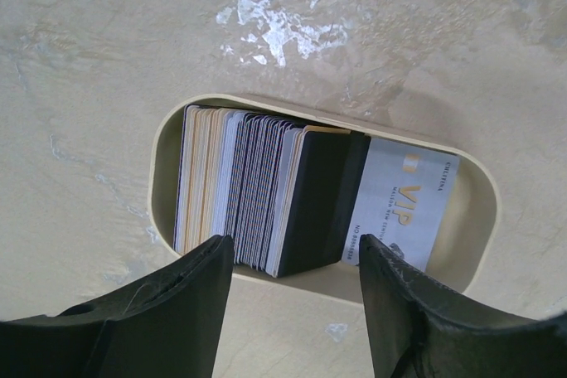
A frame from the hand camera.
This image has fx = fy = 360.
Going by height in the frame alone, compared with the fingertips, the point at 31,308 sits lower.
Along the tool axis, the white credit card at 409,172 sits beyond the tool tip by 7 cm.
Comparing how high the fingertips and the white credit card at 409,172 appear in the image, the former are lower.
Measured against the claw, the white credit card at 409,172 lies right.
